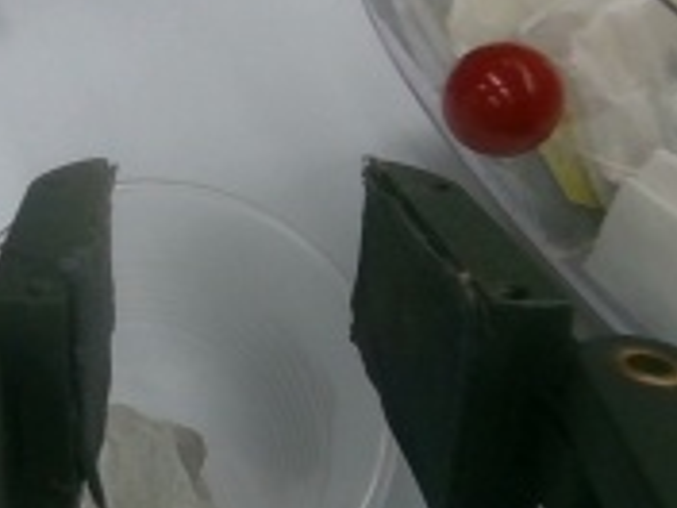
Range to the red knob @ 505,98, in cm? 12.9
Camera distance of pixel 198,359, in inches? 9.0
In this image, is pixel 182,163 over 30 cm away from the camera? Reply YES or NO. NO
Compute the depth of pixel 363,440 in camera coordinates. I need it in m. 0.230
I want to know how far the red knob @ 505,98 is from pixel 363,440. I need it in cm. 12.5
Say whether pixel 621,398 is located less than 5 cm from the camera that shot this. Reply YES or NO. NO
